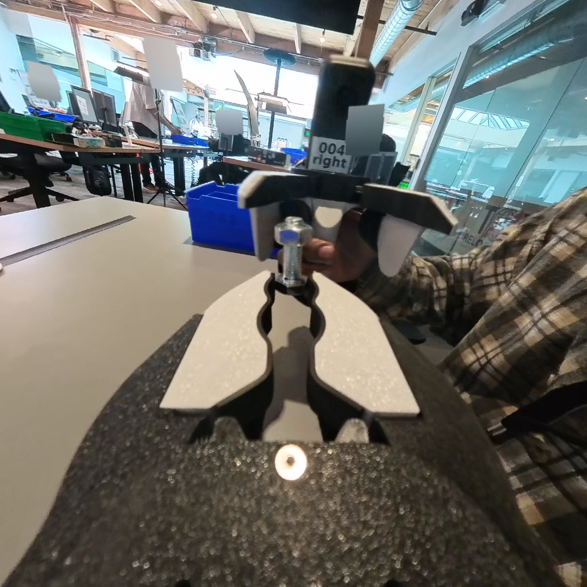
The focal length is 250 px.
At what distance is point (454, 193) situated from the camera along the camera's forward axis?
135.08 inches

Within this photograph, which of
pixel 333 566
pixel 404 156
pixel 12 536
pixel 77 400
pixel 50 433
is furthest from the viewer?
pixel 404 156

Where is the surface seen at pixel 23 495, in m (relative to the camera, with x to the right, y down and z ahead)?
(-0.162, 0.121, 0.148)

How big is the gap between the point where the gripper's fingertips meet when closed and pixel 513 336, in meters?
0.268

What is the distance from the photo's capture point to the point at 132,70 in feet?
7.553

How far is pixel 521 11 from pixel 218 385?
3.998 m

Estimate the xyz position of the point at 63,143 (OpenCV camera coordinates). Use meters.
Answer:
(-1.628, -1.060, 1.745)

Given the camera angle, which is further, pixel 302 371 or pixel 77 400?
pixel 302 371

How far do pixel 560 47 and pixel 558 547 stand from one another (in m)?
3.929

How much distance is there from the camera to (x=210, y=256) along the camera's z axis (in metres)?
0.492

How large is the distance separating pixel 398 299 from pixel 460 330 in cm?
13.8

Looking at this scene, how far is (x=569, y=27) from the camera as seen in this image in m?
2.111

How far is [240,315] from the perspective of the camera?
0.308 ft

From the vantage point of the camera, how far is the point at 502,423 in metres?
0.227

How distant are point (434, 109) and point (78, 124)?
4951 mm

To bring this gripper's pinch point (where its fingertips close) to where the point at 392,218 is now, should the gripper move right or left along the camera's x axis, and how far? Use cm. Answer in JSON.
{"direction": "right", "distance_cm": 6.9}

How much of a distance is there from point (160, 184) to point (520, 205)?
4548 mm

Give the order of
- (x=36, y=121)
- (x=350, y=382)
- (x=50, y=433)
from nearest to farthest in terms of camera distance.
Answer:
(x=350, y=382) → (x=50, y=433) → (x=36, y=121)

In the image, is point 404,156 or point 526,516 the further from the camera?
point 404,156

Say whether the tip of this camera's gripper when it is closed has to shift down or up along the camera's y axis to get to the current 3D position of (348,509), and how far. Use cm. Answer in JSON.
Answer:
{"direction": "down", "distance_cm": 4.8}

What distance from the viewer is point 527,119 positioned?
8.405 feet

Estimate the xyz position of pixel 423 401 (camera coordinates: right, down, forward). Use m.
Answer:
(0.035, 0.029, 0.066)

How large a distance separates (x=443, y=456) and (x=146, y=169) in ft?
15.522

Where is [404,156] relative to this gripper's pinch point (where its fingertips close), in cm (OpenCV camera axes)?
(201.8, -247.3, 431.5)

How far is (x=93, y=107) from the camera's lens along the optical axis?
270.1 cm

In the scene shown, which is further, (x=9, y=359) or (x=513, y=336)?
(x=513, y=336)

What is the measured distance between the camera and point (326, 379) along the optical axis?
0.071m
